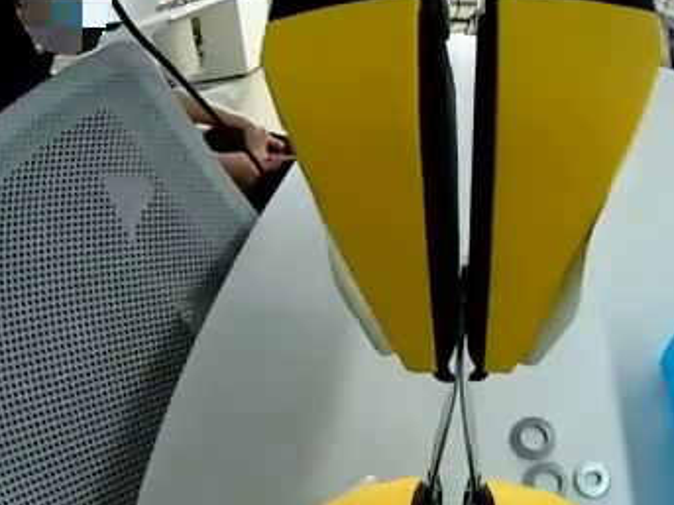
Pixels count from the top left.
For this image, determine the depth of pixel 281,486. -> 14.9 centimeters
Need to know the nearer one: pixel 529,333 or pixel 168,132. -> pixel 529,333
I want the one farther from the camera, pixel 323,148 or pixel 639,291. -> pixel 639,291
Give the depth of pixel 405,409 relative to the camera. -> 16.5 centimeters
